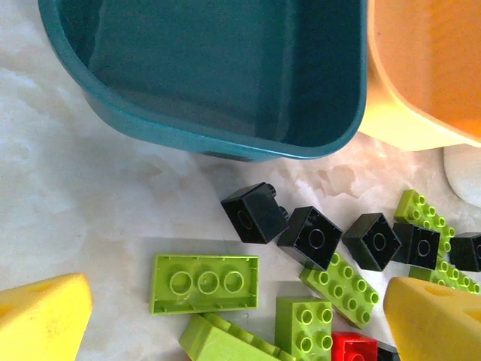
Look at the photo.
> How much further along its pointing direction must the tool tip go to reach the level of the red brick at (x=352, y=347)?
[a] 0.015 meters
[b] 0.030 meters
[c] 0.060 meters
[c]
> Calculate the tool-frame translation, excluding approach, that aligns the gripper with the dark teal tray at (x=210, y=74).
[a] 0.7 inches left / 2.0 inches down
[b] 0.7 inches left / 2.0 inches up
[b]
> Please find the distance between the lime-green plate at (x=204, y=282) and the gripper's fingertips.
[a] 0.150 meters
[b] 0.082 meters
[b]
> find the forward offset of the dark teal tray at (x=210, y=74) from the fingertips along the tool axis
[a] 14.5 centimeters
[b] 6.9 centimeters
[a]
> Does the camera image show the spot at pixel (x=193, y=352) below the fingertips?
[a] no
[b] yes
[b]
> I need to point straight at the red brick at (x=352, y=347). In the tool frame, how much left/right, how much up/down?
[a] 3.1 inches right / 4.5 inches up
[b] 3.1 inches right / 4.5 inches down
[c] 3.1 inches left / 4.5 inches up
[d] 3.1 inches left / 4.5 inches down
[b]
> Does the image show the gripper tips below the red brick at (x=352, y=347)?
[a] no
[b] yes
[a]
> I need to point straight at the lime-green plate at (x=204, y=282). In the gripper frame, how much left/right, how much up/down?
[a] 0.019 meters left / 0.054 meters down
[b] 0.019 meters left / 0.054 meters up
[a]
